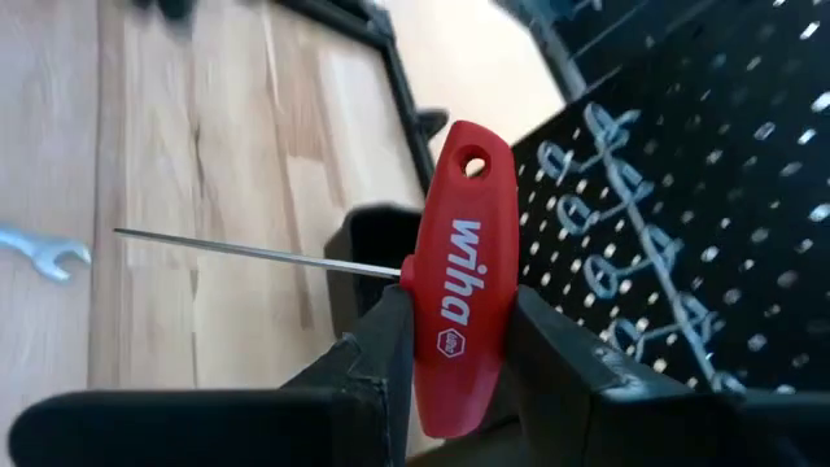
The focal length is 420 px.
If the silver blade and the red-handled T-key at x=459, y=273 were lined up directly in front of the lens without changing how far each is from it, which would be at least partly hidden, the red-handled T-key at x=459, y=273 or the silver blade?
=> the silver blade
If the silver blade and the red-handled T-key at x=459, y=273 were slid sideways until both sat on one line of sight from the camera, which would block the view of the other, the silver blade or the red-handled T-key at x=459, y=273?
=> the red-handled T-key
